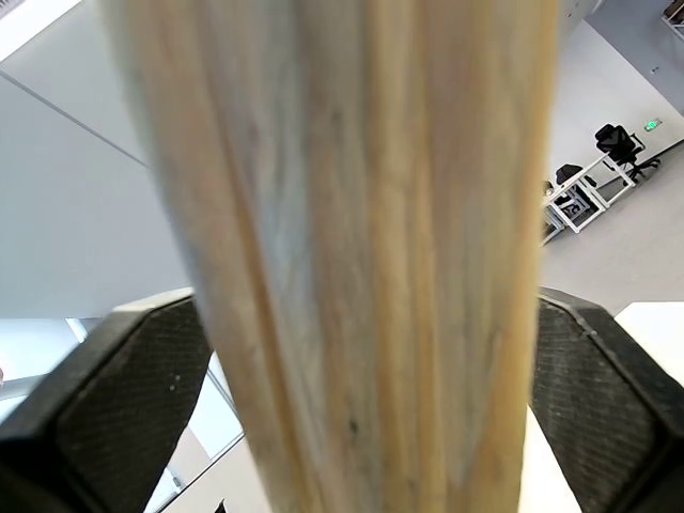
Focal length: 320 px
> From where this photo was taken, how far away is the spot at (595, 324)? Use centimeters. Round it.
6 cm.
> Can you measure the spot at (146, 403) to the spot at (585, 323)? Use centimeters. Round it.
9 cm.
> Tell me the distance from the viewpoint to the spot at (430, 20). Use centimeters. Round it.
3 cm.
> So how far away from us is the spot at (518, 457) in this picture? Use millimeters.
62 mm.
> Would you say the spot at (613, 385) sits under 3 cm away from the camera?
No.
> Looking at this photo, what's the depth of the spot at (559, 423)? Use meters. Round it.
0.07 m.
